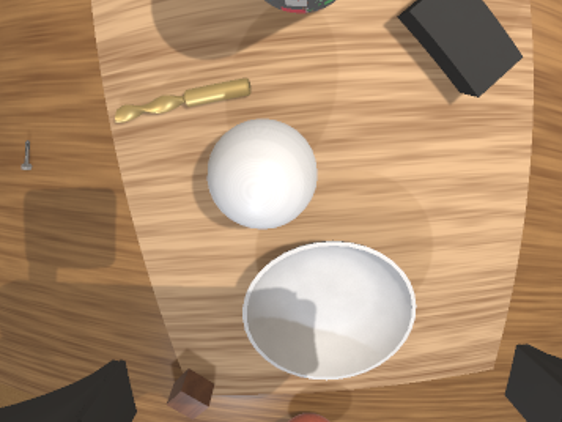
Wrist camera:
- Depth to the surface at column 107, row 172, please. Roughly is fine. Tell me briefly.
- Maybe 272mm.
- Looking at this photo, would you say the block at column 462, row 35 is nearer to the camera than the bowl at column 329, row 310?
- Yes
- What's the difference between how far the surface at column 491, row 123 is and how far the surface at column 454, row 3 is from the camera? Roughly is fine. Tell me briefly.
- It's 54mm farther away.
- How far is it from the bolt at column 27, row 155 over to the bowl at column 329, row 310? Roughly is fine. Tell me briefly.
- roughly 278mm
- Is the bolt at column 27, row 155 nearer the camera than the ball at column 262, row 173 is?
- No
- Estimate how far from the lens the cube at column 191, row 394 is. Roughly is fine. Tell me briefly.
- Somewhere near 317mm.
- What's the camera depth reading for the surface at column 214, row 279? Roughly is fine. Tell me briefly.
- Somewhere near 300mm.
- Which is closer to where the photo was taken from, the surface at column 109, row 227 or the surface at column 465, row 402? Tell me briefly.
- The closer one is the surface at column 109, row 227.
